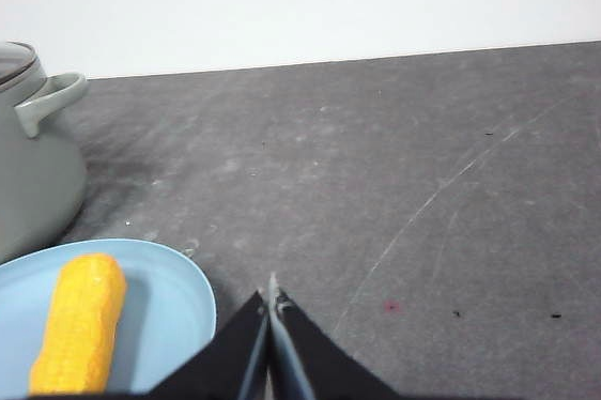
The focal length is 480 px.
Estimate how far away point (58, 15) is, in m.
0.781
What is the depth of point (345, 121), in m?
0.541
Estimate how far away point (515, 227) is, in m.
0.342
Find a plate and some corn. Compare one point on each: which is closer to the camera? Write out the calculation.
Plate: at (165, 285), depth ≈ 32.7 cm
Corn: at (82, 320), depth ≈ 26.6 cm
Comparison: 26.6 < 32.7
Closer: corn
